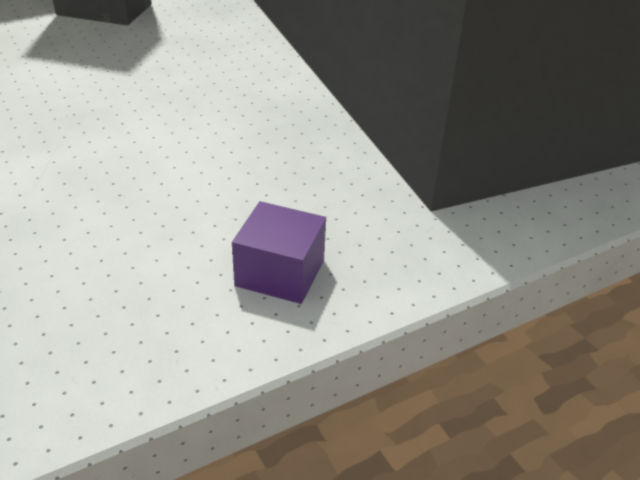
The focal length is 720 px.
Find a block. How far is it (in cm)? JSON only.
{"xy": [279, 251], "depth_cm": 25.7}
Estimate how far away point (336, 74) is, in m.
0.379
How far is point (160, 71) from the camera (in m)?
0.405
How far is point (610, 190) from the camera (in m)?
0.331
